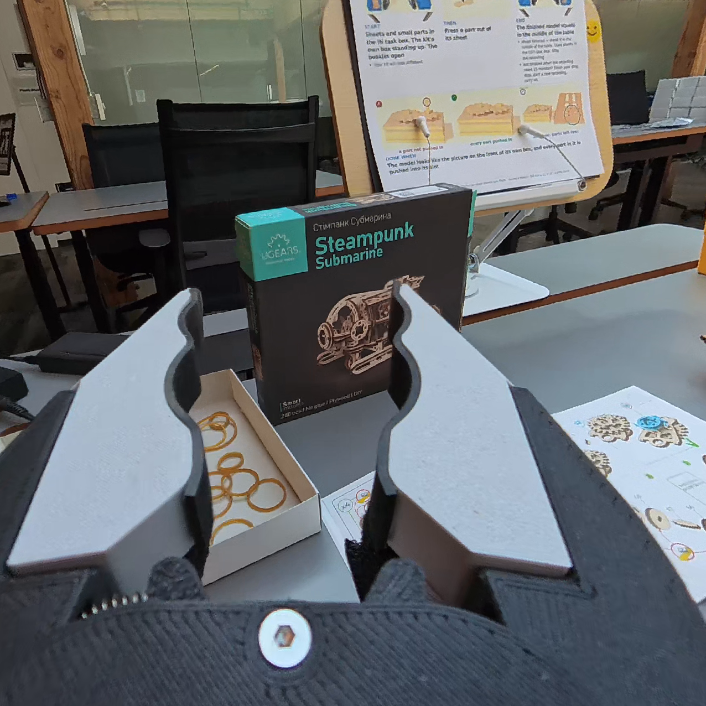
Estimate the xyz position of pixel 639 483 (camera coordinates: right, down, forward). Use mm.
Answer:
(183, 83, 325)

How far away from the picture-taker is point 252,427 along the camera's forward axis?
14.56 inches

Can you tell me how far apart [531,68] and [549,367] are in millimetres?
324

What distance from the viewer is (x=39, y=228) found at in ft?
4.264

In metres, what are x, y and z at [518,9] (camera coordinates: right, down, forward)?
(0.170, -0.365, 0.475)

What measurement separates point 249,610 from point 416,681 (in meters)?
0.019

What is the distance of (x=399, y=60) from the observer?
431 millimetres

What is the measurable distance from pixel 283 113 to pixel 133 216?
2.069 feet

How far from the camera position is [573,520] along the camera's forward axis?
2.86 inches

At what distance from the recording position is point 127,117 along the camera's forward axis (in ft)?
11.480

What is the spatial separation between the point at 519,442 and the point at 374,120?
0.424m

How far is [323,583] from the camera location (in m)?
0.258

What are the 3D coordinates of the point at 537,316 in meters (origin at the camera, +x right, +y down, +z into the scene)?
(0.209, -0.046, 0.549)

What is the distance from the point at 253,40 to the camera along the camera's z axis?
3.711 m

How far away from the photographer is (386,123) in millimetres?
435

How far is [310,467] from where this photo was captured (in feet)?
1.097
